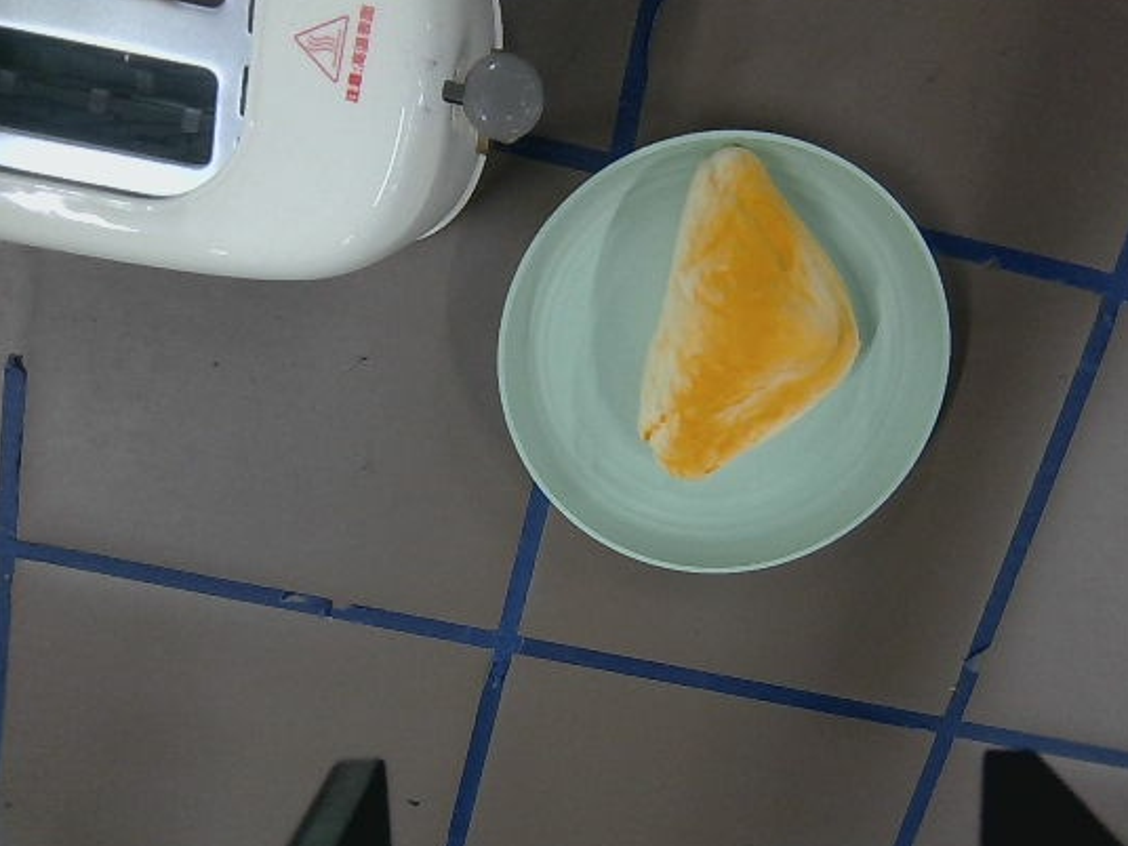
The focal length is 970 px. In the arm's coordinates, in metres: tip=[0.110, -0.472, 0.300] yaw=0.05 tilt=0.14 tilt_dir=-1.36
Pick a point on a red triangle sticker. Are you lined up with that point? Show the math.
Red triangle sticker: pixel (329, 47)
Where the gripper would land: (618, 399)
Gap right in the picture ≈ -0.080 m
Gap up in the picture ≈ 0.134 m
Picture right, in the arm's axes = (cos(yaw), sin(yaw)) = (cos(0.05), sin(0.05)) = (0.999, 0.050)
Picture up, in the arm's axes = (-sin(yaw), cos(yaw)) = (-0.050, 0.999)
Move = gap right * picture right + gap up * picture up = -0.080 * (0.999, 0.050) + 0.134 * (-0.050, 0.999) = (-0.087, 0.130) m
Goal = tip + move = (0.110, -0.472) + (-0.087, 0.130) = (0.023, -0.342) m
Length of the move = sqrt((-0.087)^2 + 0.130^2) = 0.156 m
Lined up (within 0.02 m)? 0.156 >= 0.02, so no
